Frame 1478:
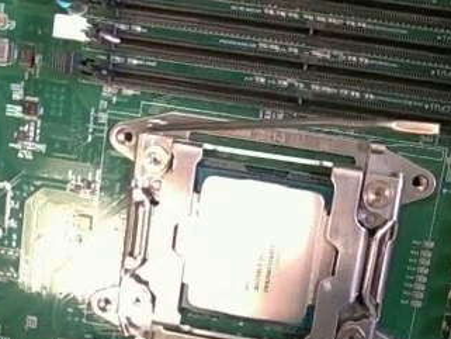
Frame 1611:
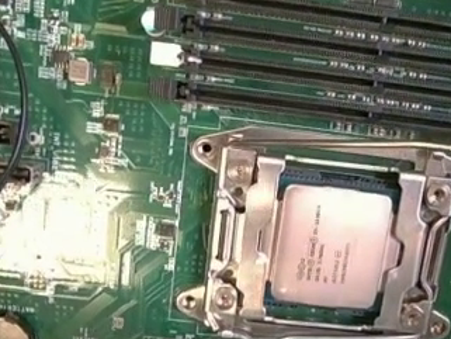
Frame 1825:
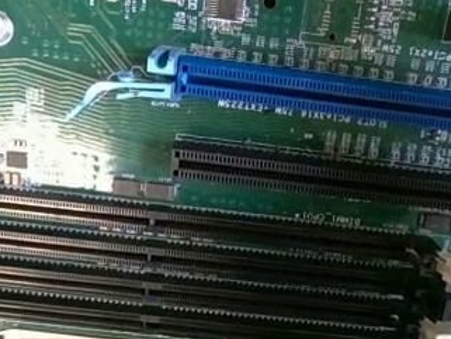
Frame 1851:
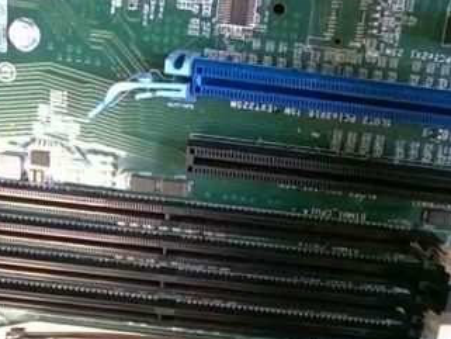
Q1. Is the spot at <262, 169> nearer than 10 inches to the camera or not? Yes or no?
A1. Yes

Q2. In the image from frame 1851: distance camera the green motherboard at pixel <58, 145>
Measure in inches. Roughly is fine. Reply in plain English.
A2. Depth: 6 inches.

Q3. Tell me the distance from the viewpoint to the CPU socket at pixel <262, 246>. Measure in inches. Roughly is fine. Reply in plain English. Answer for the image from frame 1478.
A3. I'd say 7 inches.

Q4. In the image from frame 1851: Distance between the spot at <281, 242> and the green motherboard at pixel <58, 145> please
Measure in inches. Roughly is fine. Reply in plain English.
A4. Just about 3 inches.

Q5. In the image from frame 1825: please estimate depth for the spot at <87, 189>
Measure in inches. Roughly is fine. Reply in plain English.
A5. Estimated at 6 inches.

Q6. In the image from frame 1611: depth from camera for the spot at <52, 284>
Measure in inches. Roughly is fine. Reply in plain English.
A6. 8 inches, roughly.

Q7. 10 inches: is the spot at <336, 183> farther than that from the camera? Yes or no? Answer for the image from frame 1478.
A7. No

